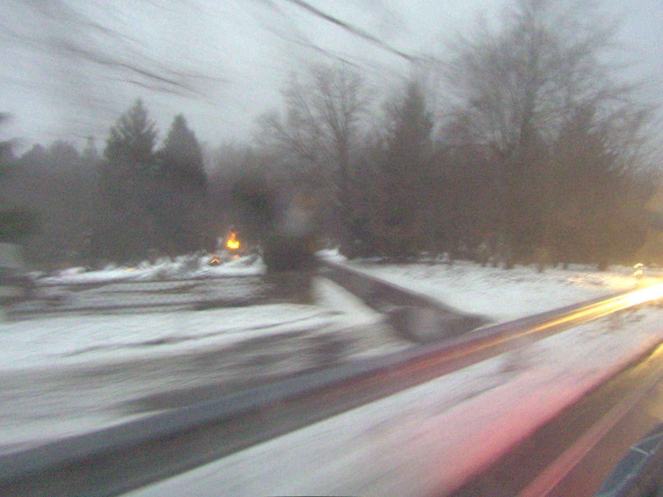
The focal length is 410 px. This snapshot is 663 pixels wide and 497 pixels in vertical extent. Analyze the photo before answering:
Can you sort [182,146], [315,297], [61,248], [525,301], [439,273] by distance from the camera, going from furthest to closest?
1. [61,248]
2. [439,273]
3. [525,301]
4. [315,297]
5. [182,146]

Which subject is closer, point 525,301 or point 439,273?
point 525,301

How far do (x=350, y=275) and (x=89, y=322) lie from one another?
13592mm

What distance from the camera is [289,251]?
12553 millimetres

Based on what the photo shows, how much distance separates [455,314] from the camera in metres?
12.0

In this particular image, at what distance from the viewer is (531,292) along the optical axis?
1563 cm

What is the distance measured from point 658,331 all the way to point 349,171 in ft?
103

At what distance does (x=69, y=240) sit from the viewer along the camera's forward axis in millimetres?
47582

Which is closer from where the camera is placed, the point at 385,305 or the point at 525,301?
the point at 385,305

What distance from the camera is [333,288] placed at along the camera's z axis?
15549 millimetres

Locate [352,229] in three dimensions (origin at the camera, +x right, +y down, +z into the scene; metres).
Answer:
(1.75, -1.56, 34.44)

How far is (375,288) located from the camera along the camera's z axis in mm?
16796

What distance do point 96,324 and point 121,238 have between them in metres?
42.8

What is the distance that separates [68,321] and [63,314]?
0.31m

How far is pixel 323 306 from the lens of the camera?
1235cm

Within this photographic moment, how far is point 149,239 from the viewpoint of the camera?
61.9 m

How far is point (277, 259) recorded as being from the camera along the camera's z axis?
12.7 metres

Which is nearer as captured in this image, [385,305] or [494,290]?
[385,305]

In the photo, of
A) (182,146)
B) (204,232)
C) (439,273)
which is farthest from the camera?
(204,232)

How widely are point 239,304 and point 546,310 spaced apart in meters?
9.34

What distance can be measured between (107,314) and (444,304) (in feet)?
33.1

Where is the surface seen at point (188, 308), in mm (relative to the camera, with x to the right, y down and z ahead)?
(-3949, 1602, 11220)

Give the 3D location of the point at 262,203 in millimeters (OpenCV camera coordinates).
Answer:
(-12151, -7580, 71411)
